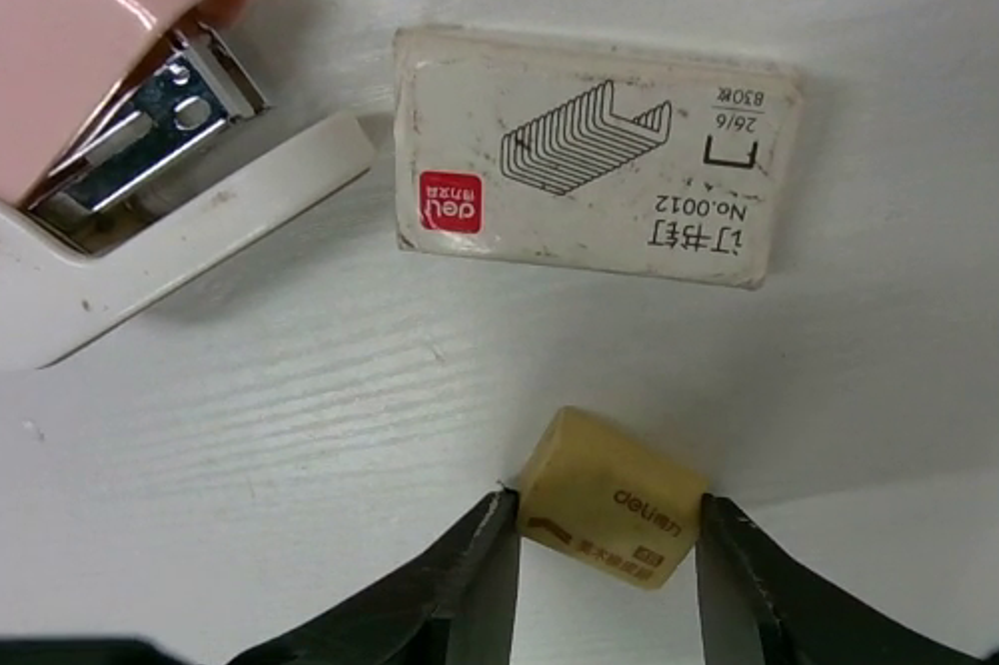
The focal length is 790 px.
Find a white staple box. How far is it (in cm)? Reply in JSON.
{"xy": [594, 182], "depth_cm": 10.7}
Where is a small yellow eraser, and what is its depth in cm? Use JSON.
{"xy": [610, 522], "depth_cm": 14.0}
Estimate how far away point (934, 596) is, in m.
0.161
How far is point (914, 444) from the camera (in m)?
0.144
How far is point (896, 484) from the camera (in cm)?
14.8
